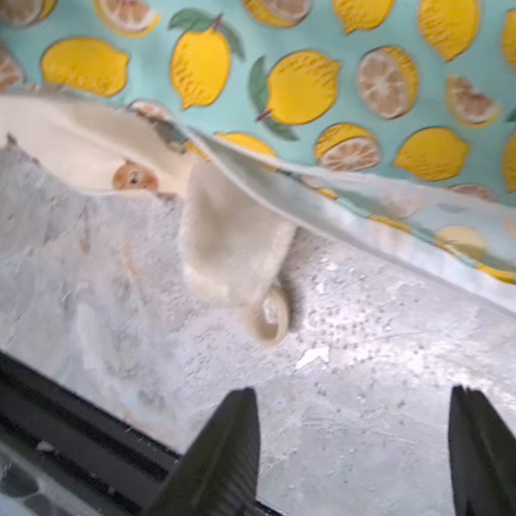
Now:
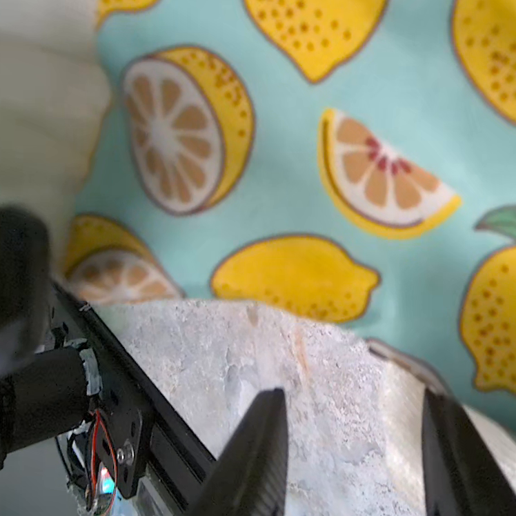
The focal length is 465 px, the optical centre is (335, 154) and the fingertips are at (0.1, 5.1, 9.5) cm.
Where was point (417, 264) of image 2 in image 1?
[146, 49]
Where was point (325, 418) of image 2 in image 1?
[152, 306]
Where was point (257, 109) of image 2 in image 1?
out of view
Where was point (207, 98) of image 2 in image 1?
out of view
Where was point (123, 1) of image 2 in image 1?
out of view
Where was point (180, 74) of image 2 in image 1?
out of view
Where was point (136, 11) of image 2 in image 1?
out of view
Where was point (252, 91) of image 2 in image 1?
out of view
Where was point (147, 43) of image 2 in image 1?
out of view
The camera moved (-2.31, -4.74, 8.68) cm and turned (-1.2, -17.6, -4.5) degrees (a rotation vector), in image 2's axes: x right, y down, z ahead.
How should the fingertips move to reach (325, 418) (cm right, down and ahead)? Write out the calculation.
Match in image 1: (152, 306)
Lens distortion: small
Corrected for the turn = (152, 306) rotated by (1.2, 17.6, 4.5) degrees = (294, 277)
Disparity in y = 277 - 418 = -141 px
Pixels from centre = 277 - 154 = 123 px
Depth = (focal length * move down - pixels from centre * move ahead) / disparity = (465 * (-4.74) - 123 * 8.68) / (-141) = (-2204.1 - 1067.64) / (-141) = -3271.74 / (-141) = 23.2 cm
Right of the camera ≈ -0.5 cm
Down from the camera ≈ 12.3 cm
Offset = (right, down, depth) - fingertips = (-0.5, 12.3, 23.2) - (0.1, 5.1, 9.5) = (-0.6, 7.2, 13.7) cm
Would the fingertips close on that exact spot? no
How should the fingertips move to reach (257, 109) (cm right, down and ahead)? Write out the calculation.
Match in image 1: out of view, so can't triangulate
Estimated depth ≈ 7.6 cm
Right of the camera = (x - centre x) * depth / focal length = (257 - 335) * 7.6 / 465 = -1.3 cm
Down from the camera = (y - centre y) * depth / focal length = (109 - 154) * 7.6 / 465 = -0.7 cm
Offset = (right, down, depth) - fingertips = (-1.3, -0.7, 7.6) - (0.1, 5.1, 9.5) = (-1.4, -5.8, -1.9) cm
Would the fingertips close on that exact spot? no
